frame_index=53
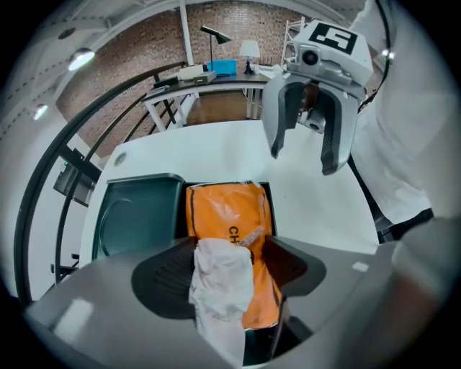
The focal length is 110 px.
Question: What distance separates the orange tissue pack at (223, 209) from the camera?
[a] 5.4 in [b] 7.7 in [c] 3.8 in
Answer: c

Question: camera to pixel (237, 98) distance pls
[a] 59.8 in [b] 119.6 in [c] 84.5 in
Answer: c

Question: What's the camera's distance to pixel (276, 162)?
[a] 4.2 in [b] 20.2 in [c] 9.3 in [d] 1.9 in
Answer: c

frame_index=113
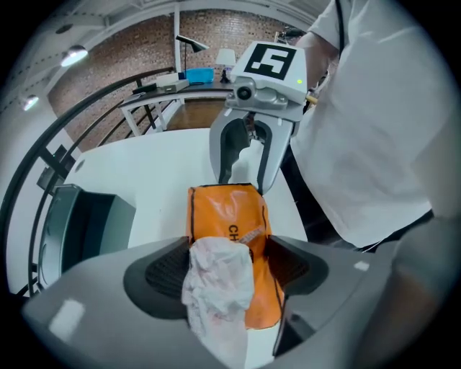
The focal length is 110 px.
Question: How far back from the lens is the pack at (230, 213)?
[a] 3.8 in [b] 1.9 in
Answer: a

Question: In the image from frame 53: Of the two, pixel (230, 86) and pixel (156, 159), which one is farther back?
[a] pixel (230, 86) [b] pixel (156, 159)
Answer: a

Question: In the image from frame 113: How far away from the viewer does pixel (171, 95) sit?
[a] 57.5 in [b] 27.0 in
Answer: b

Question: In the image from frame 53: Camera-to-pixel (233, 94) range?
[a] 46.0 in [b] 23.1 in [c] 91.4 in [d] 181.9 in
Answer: c

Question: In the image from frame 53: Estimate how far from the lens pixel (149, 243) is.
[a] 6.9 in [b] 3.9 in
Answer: b

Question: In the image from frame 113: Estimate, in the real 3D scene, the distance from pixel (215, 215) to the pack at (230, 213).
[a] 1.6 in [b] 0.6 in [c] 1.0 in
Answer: b

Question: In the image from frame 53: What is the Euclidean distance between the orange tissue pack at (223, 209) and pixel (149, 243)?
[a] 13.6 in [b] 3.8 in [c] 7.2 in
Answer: b

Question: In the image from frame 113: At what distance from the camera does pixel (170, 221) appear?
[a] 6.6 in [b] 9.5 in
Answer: a

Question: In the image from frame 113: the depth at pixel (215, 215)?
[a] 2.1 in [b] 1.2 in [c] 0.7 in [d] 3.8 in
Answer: d

